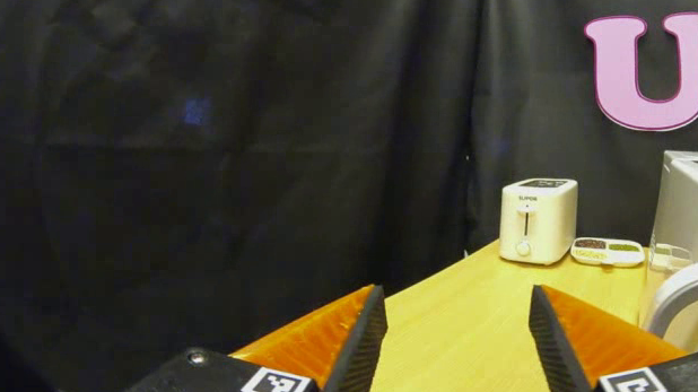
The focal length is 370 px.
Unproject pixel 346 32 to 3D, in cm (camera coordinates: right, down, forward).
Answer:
(-2.0, -33.1, 59.6)

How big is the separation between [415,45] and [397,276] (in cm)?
57.3

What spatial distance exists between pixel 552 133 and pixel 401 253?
0.463m

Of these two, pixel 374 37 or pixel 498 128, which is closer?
pixel 374 37

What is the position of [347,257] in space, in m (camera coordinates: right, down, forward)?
(-0.008, 0.133, 0.692)

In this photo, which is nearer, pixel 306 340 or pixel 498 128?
pixel 306 340

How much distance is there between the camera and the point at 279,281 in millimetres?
618

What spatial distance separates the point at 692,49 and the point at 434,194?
690 mm

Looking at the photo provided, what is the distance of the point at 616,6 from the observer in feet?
1.699

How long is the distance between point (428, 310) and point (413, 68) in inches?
21.50

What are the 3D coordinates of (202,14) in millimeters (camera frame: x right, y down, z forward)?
(-240, -280, 445)

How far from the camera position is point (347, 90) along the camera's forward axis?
0.626m

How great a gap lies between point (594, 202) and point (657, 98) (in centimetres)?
30.1

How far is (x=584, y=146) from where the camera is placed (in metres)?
0.659

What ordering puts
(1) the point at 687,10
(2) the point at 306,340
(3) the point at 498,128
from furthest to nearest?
(3) the point at 498,128 → (1) the point at 687,10 → (2) the point at 306,340

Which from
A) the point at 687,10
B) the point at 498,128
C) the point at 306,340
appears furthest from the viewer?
the point at 498,128

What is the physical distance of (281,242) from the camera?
2.001 feet

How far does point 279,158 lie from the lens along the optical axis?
1.908ft

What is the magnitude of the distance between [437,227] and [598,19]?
67.6cm

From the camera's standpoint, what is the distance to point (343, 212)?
671 millimetres

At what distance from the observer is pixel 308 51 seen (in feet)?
1.853

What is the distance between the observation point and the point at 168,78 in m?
0.448
